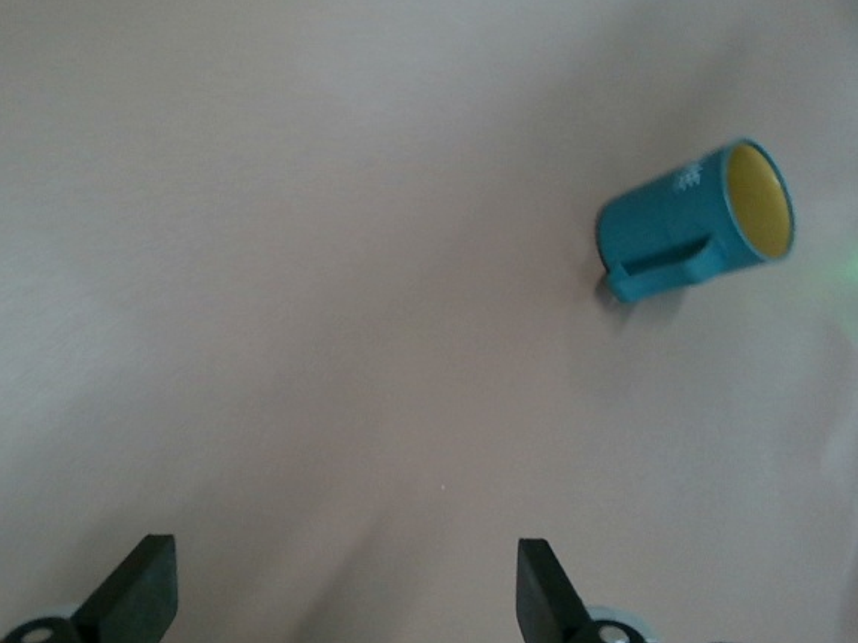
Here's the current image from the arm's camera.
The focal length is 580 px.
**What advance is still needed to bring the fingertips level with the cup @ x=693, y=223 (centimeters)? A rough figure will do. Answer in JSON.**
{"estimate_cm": 19}

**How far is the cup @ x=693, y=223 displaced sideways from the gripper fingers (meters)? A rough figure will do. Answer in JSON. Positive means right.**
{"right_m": 0.20}

